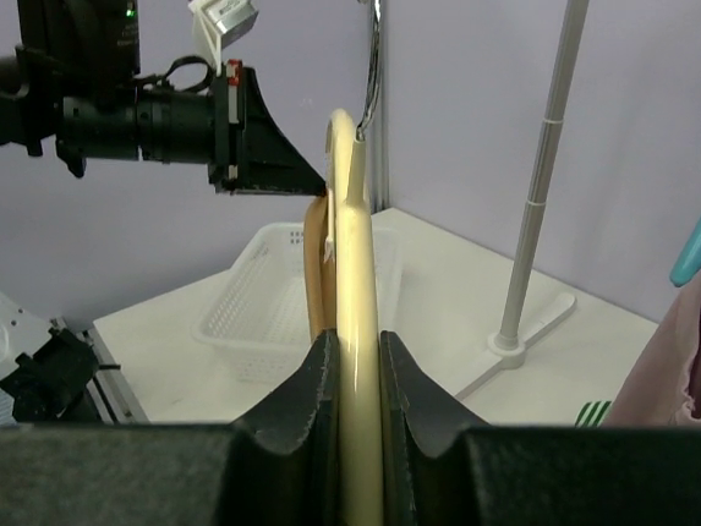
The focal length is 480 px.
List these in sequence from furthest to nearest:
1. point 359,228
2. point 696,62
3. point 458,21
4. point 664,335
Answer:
point 458,21 → point 696,62 → point 664,335 → point 359,228

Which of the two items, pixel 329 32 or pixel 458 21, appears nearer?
pixel 458 21

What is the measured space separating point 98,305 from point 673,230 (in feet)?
3.155

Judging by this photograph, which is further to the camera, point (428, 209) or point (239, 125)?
point (428, 209)

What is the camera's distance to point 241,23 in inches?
15.30

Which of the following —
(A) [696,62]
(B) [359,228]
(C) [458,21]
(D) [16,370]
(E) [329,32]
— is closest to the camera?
(B) [359,228]

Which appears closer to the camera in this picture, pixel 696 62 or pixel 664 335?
pixel 664 335

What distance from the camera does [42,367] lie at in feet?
1.692

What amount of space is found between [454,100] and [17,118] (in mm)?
756

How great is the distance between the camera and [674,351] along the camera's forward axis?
0.357 meters

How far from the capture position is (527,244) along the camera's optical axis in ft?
1.942

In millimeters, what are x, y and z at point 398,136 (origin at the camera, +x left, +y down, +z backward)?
(-108, -286, -1090)

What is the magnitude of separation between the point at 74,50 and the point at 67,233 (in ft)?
1.818

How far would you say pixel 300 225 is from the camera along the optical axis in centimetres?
88.1

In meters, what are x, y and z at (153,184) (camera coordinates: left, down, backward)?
(0.345, -0.138, -0.855)

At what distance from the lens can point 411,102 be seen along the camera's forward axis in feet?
3.331

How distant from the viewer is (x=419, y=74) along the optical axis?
3.189ft

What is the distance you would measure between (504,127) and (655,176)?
0.883 ft

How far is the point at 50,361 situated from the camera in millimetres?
526

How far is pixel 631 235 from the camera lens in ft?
2.432

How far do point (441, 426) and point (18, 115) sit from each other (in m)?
0.384

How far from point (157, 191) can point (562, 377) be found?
0.733 m

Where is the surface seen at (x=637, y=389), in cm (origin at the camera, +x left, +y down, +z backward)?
(-24.8, 10.9, -39.8)
